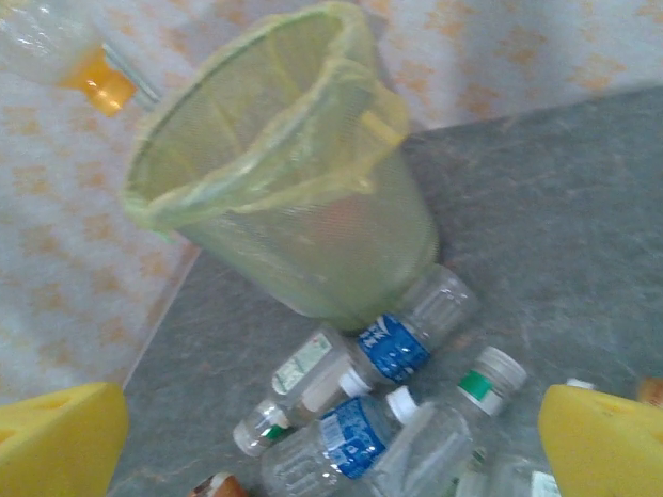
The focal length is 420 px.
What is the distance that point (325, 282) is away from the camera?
41.0 centimetres

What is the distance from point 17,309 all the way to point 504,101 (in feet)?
2.59

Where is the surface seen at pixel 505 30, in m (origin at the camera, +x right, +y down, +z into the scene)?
(0.207, -0.260, 0.491)

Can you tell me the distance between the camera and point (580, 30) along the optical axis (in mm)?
462

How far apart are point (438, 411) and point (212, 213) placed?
24.4 centimetres

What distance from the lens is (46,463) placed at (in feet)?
0.23

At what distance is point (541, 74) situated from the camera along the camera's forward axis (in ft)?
1.70

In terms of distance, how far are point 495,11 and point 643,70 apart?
18.3 cm

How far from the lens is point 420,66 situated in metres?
0.57

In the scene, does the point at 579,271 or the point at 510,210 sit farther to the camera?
the point at 510,210

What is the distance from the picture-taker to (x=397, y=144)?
0.34 m

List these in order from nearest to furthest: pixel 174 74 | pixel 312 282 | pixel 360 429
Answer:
pixel 360 429
pixel 312 282
pixel 174 74

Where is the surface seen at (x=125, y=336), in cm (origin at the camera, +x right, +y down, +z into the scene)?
(-38.6, 16.5, 77.8)

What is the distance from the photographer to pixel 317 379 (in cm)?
44.1

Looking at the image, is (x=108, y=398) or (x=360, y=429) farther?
(x=360, y=429)

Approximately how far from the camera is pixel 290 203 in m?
0.31

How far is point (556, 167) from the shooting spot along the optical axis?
49.1cm

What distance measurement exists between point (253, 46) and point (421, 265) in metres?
0.31

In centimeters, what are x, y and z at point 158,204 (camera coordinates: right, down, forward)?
(-12.9, -3.3, 31.1)

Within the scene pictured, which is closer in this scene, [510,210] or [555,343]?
[555,343]

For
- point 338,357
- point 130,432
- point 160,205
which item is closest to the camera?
point 160,205

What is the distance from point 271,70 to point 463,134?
29.5 centimetres

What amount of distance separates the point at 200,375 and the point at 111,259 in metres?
0.30
